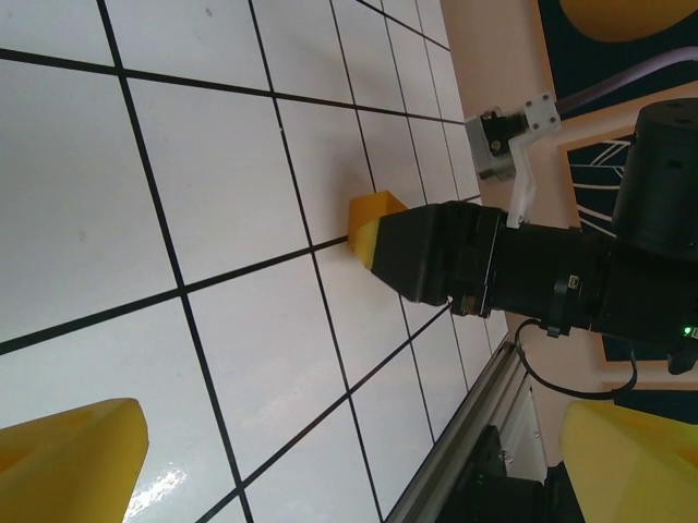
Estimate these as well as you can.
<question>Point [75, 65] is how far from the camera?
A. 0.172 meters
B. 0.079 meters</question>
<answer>A</answer>
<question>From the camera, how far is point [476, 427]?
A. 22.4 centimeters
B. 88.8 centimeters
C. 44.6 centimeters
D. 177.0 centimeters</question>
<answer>C</answer>
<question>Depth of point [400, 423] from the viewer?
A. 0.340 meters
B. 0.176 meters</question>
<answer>A</answer>
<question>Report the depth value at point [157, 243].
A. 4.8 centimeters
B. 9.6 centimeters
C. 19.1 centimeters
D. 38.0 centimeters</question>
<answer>C</answer>
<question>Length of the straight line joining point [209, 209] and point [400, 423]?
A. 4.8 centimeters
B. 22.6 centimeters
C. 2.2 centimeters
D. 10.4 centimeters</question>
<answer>B</answer>
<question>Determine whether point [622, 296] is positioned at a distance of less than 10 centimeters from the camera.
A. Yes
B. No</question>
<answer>B</answer>
